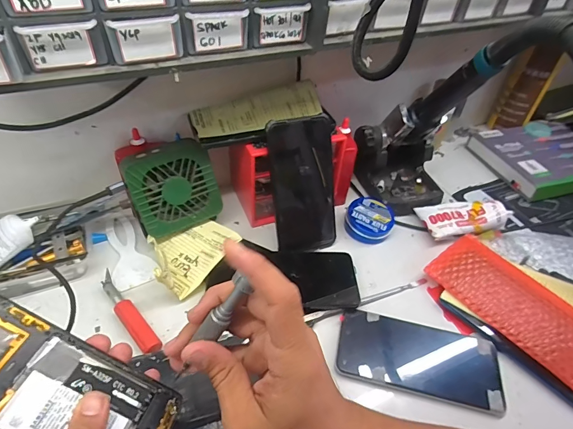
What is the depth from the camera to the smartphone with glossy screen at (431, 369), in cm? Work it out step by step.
Edge pixels: (338, 339), (502, 381)
Actual span parallel to the image plane ~ 17.1 cm
Apparent span = sqrt((502 - 338)**2 + (381 - 339)**2) = 169 px
Focal length ~ 370 px
Distance = focal length * actual span / apparent span = 370 * 17.1 / 169 = 37.4 cm
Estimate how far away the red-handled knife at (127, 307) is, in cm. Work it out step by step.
Edge pixels: (105, 271), (159, 349)
Actual span parallel to the image plane ~ 10.0 cm
Apparent span = sqrt((159 - 105)**2 + (349 - 271)**2) = 95 px
Distance = focal length * actual span / apparent span = 370 * 10.0 / 95 = 38.9 cm
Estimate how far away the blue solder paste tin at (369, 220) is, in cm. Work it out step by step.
Edge pixels: (344, 220), (394, 220)
Actual span parallel to the image plane ~ 6.8 cm
Apparent span = 394 - 344 = 50 px
Distance = focal length * actual span / apparent span = 370 * 6.8 / 50 = 50.3 cm
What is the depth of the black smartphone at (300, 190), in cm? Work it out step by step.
Edge pixels: (297, 118), (311, 250)
Actual span parallel to the image plane ~ 15.8 cm
Apparent span = sqrt((311 - 297)**2 + (250 - 118)**2) = 133 px
Distance = focal length * actual span / apparent span = 370 * 15.8 / 133 = 44.0 cm
